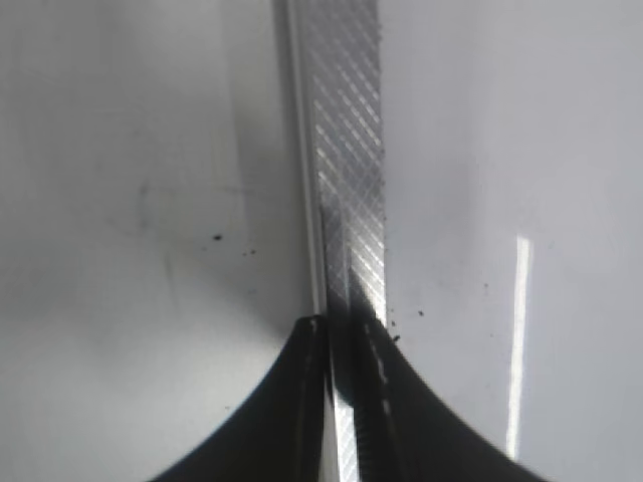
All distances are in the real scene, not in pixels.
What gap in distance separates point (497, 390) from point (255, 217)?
88 mm

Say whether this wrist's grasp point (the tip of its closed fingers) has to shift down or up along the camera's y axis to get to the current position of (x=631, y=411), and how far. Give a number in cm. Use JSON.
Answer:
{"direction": "down", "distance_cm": 2.5}

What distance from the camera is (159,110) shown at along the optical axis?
0.335 feet

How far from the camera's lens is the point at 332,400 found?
12.0cm

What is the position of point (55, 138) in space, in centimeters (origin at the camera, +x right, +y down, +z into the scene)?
(-5.3, -1.7, 9.9)

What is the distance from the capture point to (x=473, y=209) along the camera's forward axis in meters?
0.125

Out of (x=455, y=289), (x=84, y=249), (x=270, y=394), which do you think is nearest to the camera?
(x=270, y=394)

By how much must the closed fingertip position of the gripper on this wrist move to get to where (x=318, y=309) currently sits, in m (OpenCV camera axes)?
(-0.003, -0.015, -0.001)

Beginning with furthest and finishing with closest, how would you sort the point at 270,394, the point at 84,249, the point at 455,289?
the point at 455,289 > the point at 84,249 > the point at 270,394

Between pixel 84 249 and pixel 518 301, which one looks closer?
pixel 84 249

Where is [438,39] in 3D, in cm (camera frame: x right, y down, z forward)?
(2.6, -4.1, 11.0)

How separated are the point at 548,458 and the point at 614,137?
0.328 feet

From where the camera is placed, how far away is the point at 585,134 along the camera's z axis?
126mm

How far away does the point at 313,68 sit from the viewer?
0.327ft

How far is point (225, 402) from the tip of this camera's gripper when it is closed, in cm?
2.9

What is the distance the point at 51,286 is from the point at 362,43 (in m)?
0.083

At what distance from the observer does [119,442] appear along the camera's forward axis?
12.1cm

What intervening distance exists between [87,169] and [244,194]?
0.105ft

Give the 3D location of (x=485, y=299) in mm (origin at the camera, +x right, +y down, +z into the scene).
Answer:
(44, 20, 133)

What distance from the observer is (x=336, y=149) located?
105 millimetres

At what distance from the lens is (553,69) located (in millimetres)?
119

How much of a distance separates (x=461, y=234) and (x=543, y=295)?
33 mm

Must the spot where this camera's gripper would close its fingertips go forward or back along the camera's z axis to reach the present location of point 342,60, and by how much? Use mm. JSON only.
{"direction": "back", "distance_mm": 19}

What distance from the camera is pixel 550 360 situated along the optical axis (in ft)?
0.477

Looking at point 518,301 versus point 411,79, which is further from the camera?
point 518,301

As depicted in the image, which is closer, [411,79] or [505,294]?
[411,79]

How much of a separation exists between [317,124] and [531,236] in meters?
0.068
